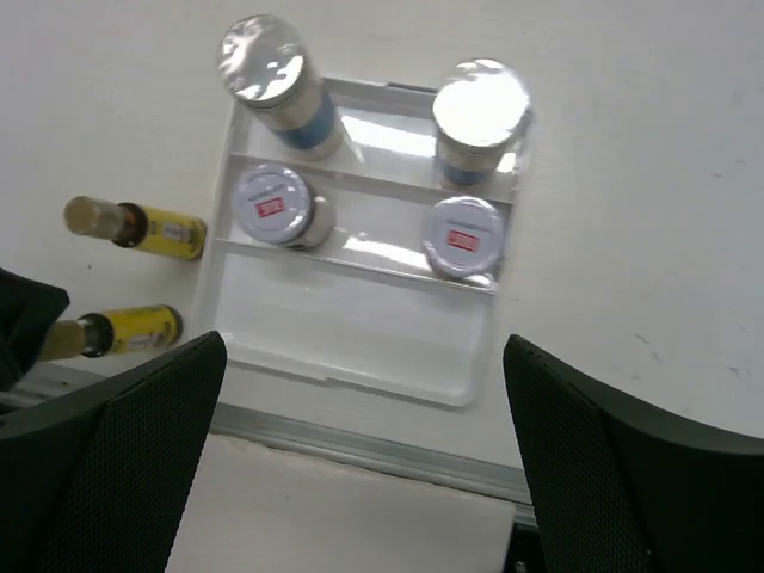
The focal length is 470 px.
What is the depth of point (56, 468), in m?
0.07
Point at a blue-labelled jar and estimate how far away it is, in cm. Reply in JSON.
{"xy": [266, 71], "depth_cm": 30.4}
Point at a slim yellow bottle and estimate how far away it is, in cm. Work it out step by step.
Location: (149, 229)
Edge pixels: (130, 247), (138, 205)
Apparent span = √((138 − 130)² + (247 − 205)²) = 43 px
Physical span ≈ 3.4 cm
Depth = focal length × physical span ÷ apparent span = 470 × 3.4 ÷ 43 = 37.2 cm
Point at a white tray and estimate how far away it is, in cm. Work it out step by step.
Location: (353, 310)
Edge pixels: (331, 384), (380, 84)
Apparent span = √((380 − 331)² + (384 − 84)²) = 304 px
Physical span ≈ 28.9 cm
Depth = focal length × physical span ÷ apparent span = 470 × 28.9 ÷ 304 = 44.7 cm
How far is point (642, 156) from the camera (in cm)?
42.4
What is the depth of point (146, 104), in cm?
48.2
